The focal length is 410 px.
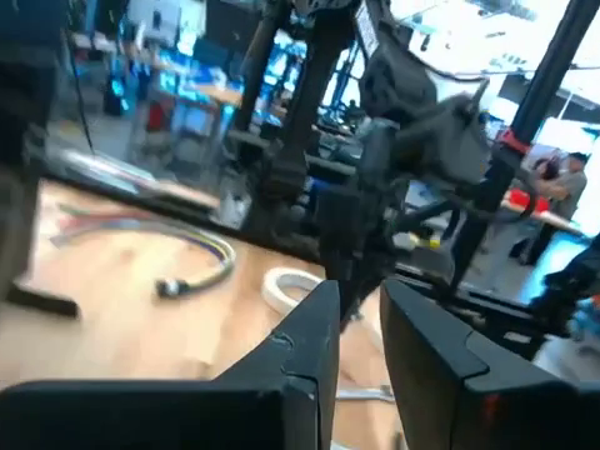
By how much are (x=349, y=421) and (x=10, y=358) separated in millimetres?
300

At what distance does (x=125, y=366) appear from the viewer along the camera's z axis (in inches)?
14.54

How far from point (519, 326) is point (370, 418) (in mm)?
485

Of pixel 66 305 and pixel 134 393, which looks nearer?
pixel 134 393

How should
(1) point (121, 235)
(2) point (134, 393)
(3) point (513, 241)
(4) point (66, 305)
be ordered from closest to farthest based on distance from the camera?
(2) point (134, 393), (4) point (66, 305), (1) point (121, 235), (3) point (513, 241)

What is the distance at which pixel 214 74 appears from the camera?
4043 mm

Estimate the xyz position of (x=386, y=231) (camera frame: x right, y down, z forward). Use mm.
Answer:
(81, 6, 371)

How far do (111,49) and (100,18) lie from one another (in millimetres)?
328

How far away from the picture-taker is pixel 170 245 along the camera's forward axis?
61.0cm

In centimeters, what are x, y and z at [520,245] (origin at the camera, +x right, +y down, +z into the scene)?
(224.4, 21.0, 397.7)

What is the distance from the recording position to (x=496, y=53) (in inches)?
165.65

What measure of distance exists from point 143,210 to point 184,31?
13.038 ft

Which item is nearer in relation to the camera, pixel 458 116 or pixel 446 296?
pixel 458 116

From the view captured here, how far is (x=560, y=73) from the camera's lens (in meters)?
0.602

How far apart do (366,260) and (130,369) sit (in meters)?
0.233

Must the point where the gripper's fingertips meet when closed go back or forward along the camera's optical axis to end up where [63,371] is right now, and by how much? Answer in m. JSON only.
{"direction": "forward", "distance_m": 0.235}

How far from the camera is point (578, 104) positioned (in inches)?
166.98

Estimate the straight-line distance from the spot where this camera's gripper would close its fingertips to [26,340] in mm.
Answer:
368

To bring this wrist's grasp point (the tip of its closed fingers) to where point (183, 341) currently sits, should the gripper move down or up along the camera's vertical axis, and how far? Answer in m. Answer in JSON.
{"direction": "down", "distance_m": 0.101}

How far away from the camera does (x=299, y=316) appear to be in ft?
0.265

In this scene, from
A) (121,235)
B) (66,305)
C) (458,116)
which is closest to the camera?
(458,116)

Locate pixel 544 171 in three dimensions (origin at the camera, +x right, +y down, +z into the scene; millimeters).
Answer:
(2396, -521, 3821)

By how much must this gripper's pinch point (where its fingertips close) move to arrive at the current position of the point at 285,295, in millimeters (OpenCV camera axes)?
(-36, 81, 472)

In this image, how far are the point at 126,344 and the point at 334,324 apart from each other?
0.371m

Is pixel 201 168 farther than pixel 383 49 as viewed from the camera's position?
Yes

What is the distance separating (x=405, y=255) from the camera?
0.376 metres

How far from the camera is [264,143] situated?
4.022 feet
